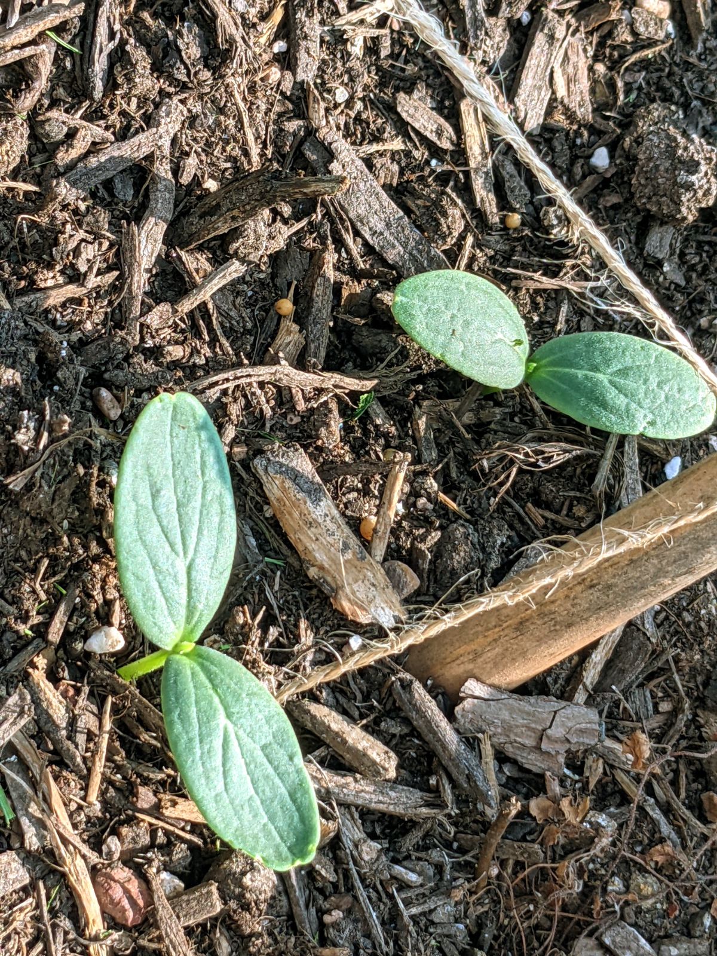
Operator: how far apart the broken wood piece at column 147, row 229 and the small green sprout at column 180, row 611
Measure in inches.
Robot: 2.3 inches
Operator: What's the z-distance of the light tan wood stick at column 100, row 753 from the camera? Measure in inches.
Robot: 6.7 inches
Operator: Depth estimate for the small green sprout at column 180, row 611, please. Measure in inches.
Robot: 6.4 inches
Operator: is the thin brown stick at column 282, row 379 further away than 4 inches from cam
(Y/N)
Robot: Y
